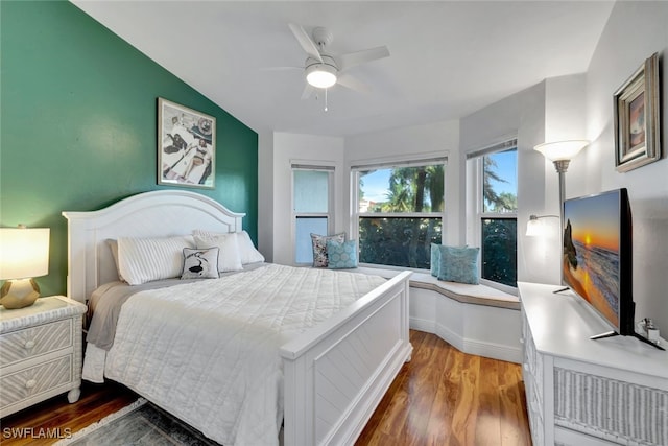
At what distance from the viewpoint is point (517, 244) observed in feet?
8.68

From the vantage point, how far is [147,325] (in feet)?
5.52

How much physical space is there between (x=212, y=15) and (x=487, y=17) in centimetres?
195

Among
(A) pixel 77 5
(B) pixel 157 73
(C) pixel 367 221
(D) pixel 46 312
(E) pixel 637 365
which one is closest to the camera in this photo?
(E) pixel 637 365

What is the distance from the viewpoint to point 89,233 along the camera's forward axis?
7.30 ft

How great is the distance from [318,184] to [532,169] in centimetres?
256

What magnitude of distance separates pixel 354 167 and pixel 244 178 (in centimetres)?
150

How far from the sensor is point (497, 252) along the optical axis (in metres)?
2.96

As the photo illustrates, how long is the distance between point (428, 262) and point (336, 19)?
2786mm

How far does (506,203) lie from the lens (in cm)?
289

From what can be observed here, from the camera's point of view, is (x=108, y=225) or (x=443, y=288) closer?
(x=108, y=225)

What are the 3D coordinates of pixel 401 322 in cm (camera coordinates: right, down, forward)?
(57, 83, 241)

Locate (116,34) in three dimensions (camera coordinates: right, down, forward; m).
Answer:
(-1.88, -1.63, 2.48)

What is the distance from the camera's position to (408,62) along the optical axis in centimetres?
238

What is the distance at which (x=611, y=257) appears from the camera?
3.78 ft

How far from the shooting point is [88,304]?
2139 millimetres

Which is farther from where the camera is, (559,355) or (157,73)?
(157,73)

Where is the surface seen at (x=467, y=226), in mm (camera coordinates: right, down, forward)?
(1493, 35, 3211)

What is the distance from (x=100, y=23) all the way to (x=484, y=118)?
360cm

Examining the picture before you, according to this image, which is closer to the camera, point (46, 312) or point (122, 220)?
point (46, 312)

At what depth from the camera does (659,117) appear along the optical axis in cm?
120

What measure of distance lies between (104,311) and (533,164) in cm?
348

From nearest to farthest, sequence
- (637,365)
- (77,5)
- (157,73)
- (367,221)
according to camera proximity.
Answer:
(637,365) → (77,5) → (157,73) → (367,221)
